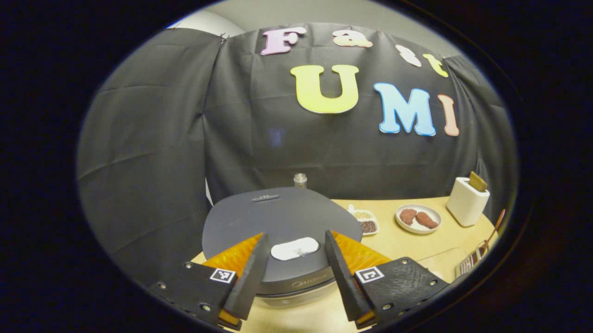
the white lid button at (x=295, y=249) compared to the surface at (x=372, y=67), nearer: the white lid button at (x=295, y=249)
depth order the surface at (x=369, y=242) vs the surface at (x=394, y=161) - farther: the surface at (x=394, y=161)
the surface at (x=199, y=170) or the surface at (x=183, y=161) farther away: the surface at (x=199, y=170)
the surface at (x=372, y=67) → the white lid button at (x=295, y=249) length: 36 inches
depth at the surface at (x=380, y=89): 22 inches
